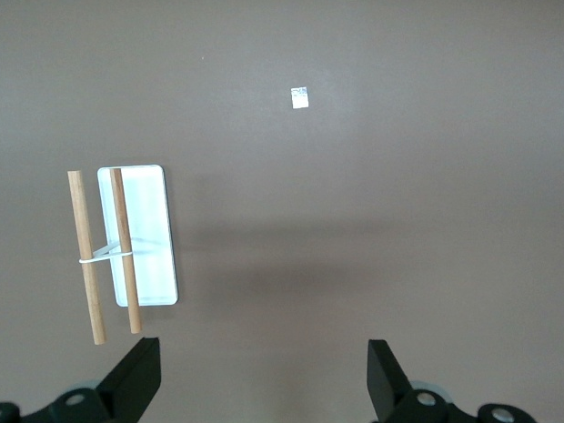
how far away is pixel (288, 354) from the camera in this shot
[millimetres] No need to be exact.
624 mm
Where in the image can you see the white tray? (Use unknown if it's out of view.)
(148, 237)
